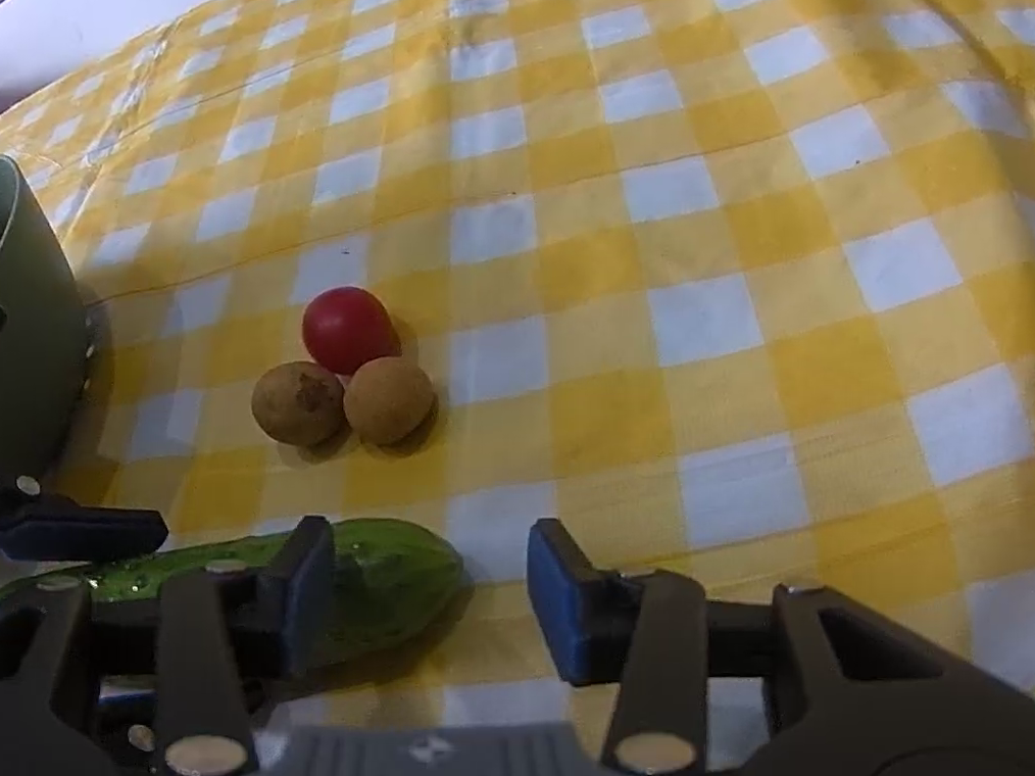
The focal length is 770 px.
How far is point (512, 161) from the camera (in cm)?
28.4
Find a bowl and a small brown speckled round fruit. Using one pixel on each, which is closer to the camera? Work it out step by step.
Bowl: at (10, 369), depth ~ 24.0 cm
Small brown speckled round fruit: at (390, 400), depth ~ 21.8 cm
Comparison: 21.8 < 24.0
Closer to the camera: small brown speckled round fruit
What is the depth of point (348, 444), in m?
0.233
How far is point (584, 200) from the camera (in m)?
0.258
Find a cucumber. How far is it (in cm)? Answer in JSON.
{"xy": [401, 576], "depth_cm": 16.5}
